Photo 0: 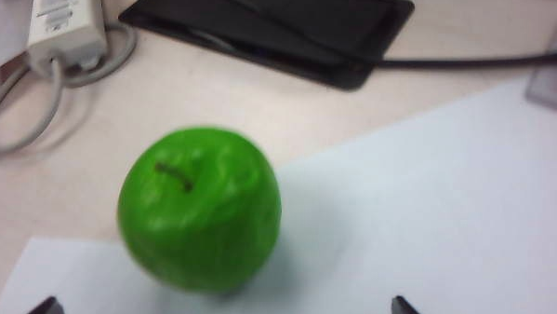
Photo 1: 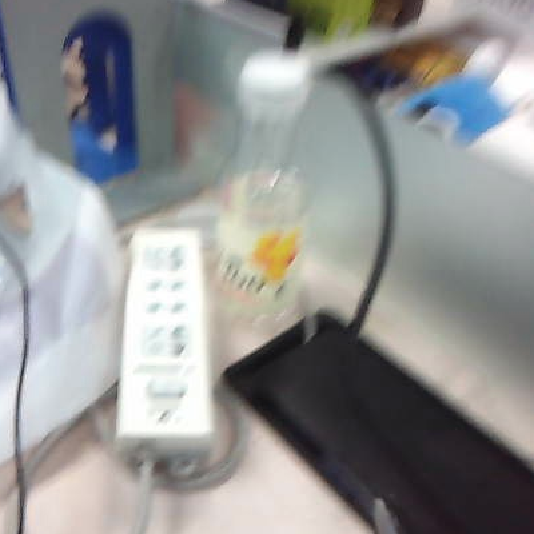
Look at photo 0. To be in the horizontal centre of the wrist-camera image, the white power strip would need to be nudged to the right.
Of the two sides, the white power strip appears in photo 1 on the left.
